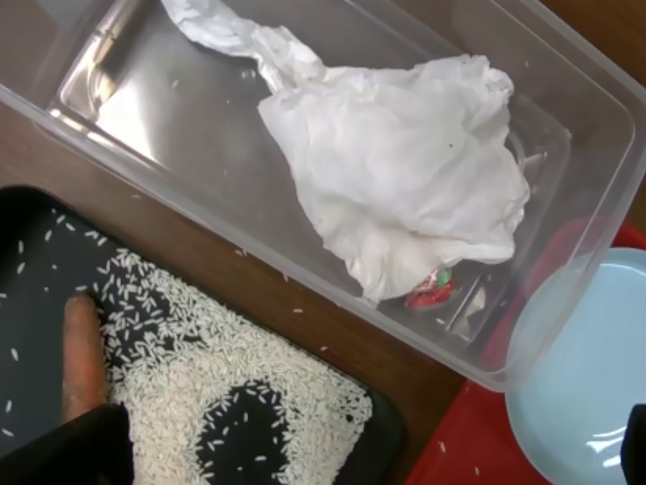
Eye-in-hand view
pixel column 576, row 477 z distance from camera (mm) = 356
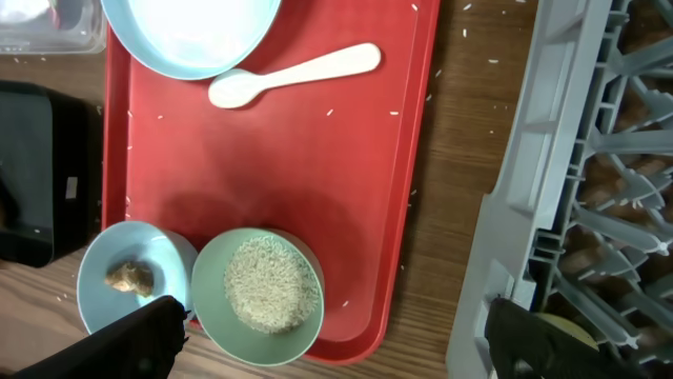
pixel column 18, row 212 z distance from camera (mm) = 395
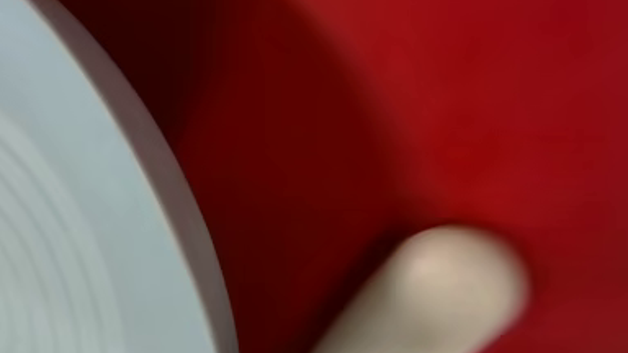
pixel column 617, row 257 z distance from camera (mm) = 90
